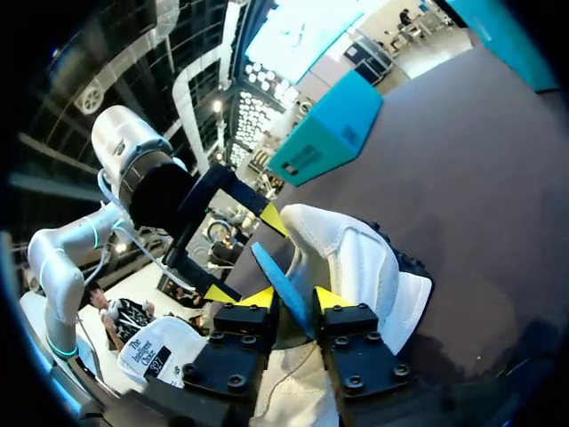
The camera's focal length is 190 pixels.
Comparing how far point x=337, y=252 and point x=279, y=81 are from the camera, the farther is point x=279, y=81.
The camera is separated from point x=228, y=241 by 3.00 m.
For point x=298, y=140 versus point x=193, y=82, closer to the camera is point x=298, y=140.
